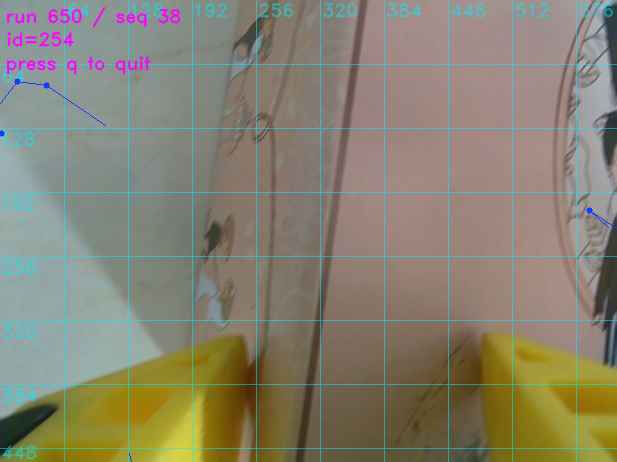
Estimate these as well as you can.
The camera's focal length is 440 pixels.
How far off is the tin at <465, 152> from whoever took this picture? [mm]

92 millimetres

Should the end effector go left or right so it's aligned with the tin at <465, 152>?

right

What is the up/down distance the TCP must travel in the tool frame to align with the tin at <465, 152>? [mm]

up 40 millimetres

